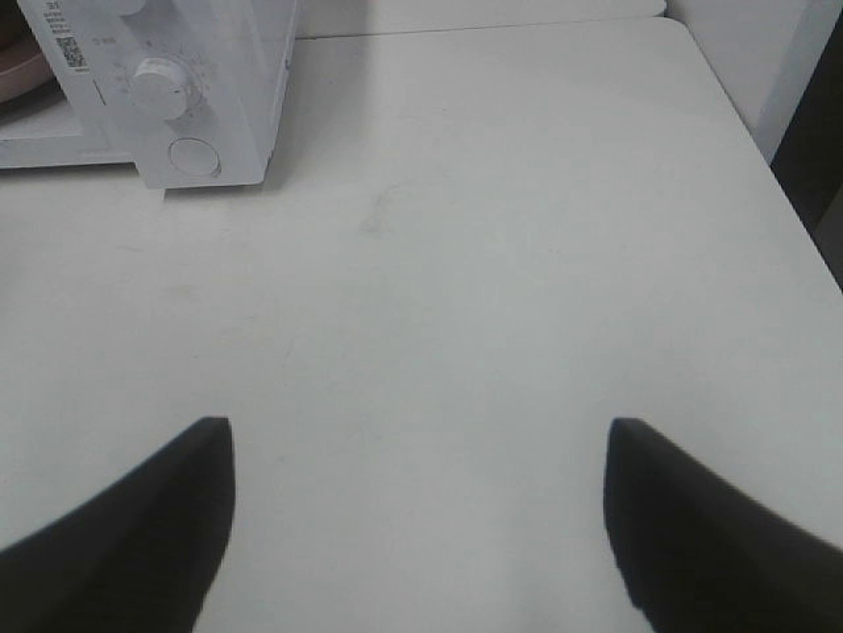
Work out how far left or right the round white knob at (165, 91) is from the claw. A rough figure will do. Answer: My estimate is 0.16 metres to the left.
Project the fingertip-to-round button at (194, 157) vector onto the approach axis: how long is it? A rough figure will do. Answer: Estimated 0.40 metres.
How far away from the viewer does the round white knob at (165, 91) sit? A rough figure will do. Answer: Close to 0.43 metres.
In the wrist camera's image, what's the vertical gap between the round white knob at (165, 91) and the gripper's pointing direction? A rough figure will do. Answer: The round white knob at (165, 91) is 0.04 metres up.
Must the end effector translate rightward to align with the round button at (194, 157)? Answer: nope
